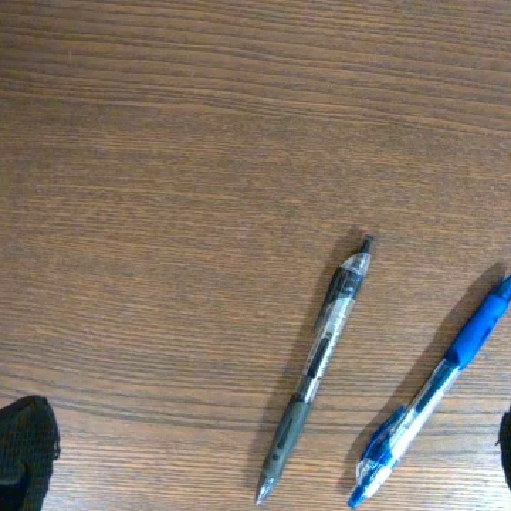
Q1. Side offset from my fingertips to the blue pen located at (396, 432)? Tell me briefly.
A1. Estimate: 0.056 m right.

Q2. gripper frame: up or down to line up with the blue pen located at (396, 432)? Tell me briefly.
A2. You'd move down.

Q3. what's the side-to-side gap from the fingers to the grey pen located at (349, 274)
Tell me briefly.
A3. From here, 0.033 m right.

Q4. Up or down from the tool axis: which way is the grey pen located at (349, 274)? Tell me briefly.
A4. You'd move down.

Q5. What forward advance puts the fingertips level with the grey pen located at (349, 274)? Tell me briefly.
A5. About 0.133 m along the axis.

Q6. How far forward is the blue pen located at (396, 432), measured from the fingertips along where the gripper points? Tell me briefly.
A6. Approx. 0.098 m.

